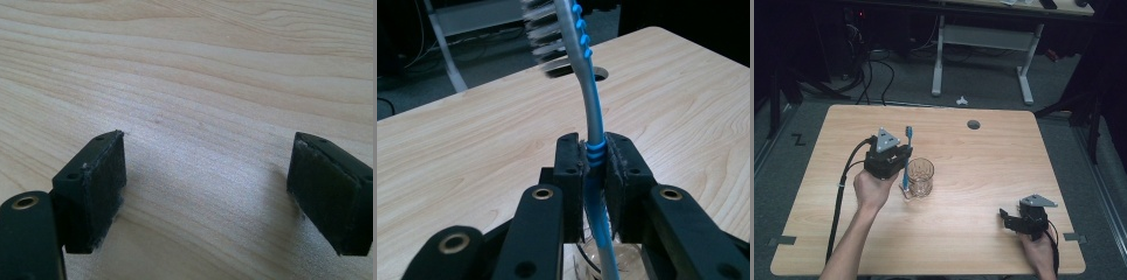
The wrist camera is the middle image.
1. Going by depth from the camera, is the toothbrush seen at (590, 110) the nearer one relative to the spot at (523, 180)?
yes
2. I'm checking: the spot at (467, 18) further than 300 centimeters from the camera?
no
